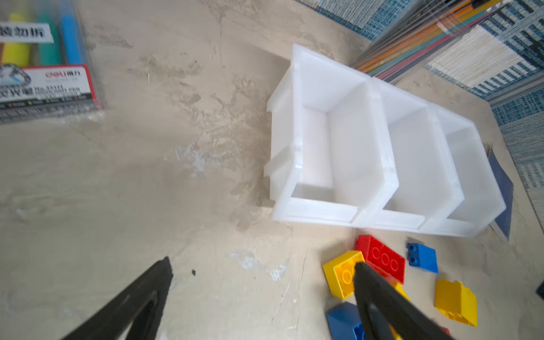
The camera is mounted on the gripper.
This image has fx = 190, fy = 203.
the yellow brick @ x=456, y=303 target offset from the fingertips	right: 27.2cm; down: 19.4cm; forward: 9.2cm
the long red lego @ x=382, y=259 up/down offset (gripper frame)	down: 12.6cm
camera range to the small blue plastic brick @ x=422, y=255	28.0cm
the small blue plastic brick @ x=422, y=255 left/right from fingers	right: 23.7cm
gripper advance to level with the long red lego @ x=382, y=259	10.7cm
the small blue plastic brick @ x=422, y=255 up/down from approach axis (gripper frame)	down: 15.0cm
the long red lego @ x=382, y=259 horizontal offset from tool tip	right: 15.8cm
